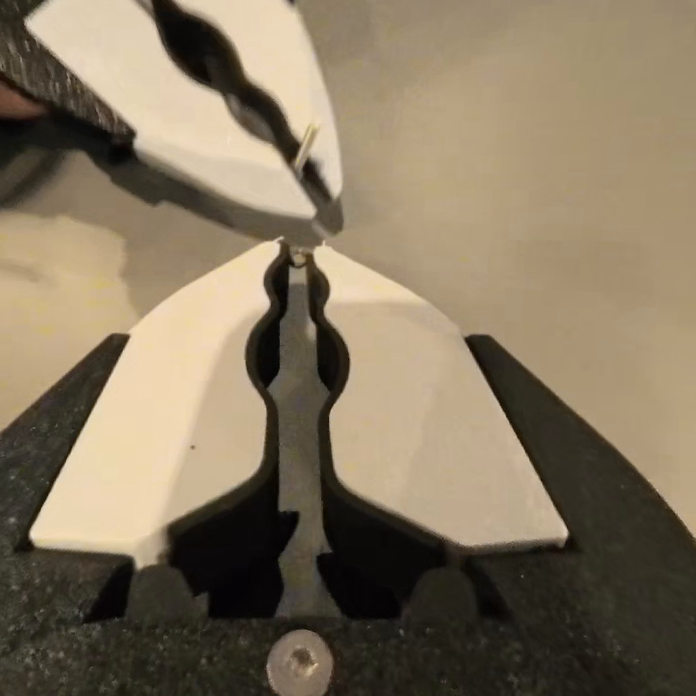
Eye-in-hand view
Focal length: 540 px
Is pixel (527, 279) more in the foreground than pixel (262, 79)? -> No.
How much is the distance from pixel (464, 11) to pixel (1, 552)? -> 303 mm.
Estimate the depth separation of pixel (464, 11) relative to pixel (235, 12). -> 126 mm.
